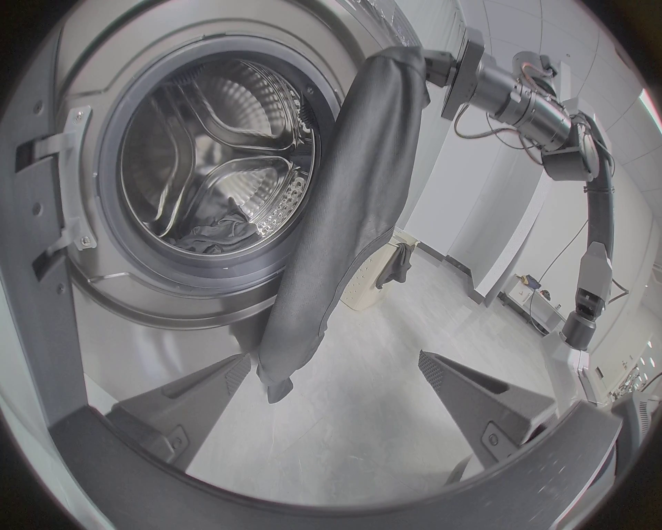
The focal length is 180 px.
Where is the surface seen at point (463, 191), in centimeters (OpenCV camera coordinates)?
(164.1, -90.9, 180.3)

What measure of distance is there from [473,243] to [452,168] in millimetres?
1012

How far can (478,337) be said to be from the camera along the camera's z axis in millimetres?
924

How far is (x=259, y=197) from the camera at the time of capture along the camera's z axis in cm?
50.8

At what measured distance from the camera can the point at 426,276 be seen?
148.1cm

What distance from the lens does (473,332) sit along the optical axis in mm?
966

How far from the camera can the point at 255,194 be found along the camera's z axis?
1.629 feet

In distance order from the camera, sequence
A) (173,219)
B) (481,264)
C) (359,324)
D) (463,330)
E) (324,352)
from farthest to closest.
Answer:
(481,264)
(463,330)
(359,324)
(324,352)
(173,219)

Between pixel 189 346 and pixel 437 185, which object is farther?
pixel 437 185

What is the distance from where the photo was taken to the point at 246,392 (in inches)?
14.19

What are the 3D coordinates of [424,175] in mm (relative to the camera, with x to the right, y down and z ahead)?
(1170, -1119, 1934)

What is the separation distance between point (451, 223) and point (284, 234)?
237.9 cm

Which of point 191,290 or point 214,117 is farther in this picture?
point 214,117

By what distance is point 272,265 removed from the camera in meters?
0.295

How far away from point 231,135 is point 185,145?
0.107 meters

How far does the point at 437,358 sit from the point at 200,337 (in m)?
0.329

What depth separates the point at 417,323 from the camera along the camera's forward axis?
85.3 centimetres

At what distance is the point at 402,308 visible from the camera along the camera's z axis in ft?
3.052

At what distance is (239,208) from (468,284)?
7.631 feet

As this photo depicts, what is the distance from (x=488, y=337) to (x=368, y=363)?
107.9cm

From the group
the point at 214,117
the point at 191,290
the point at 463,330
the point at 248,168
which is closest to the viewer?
the point at 191,290

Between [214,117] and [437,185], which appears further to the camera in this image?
[437,185]

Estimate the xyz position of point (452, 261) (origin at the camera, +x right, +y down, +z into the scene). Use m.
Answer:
(1.740, -0.055, 2.261)
